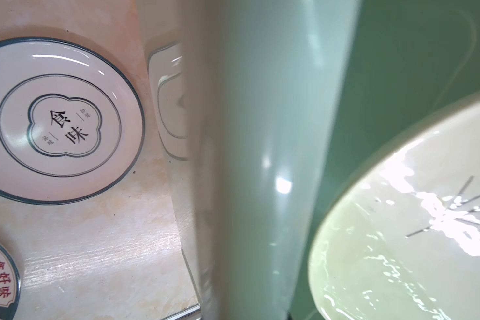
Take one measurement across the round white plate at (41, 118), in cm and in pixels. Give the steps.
Physical size ≈ 17.8 cm
Opposite edges: (38, 203), (43, 38)
Size in the image = √((43 - 38)² + (203 - 38)²) = 165 px
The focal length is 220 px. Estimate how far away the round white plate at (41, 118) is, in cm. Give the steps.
Distance = focal length × physical size / size in the image = 220 × 17.8 / 165 = 23.7 cm
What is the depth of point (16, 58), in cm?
23.1
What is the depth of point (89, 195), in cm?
28.8
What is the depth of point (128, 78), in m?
0.312
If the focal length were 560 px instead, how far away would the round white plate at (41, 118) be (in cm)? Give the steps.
Distance = focal length × physical size / size in the image = 560 × 17.8 / 165 = 60.4 cm
